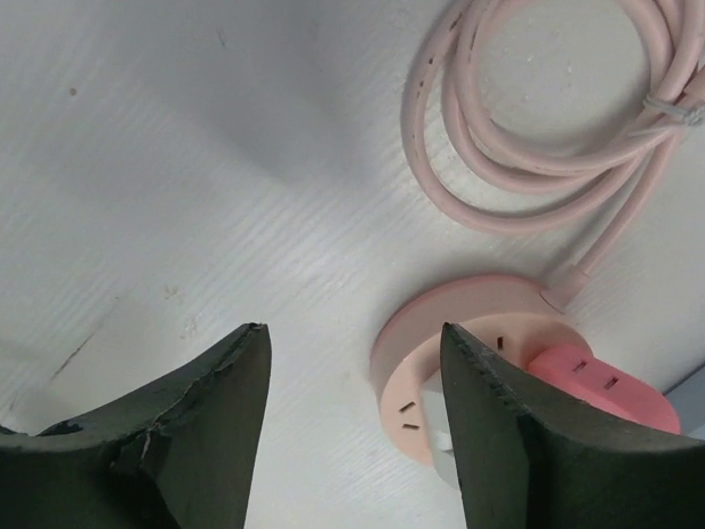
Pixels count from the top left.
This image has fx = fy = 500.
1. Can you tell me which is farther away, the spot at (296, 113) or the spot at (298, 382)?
the spot at (298, 382)
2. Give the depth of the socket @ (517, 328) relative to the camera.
approx. 212 millimetres
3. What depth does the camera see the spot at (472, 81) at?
approx. 178 millimetres
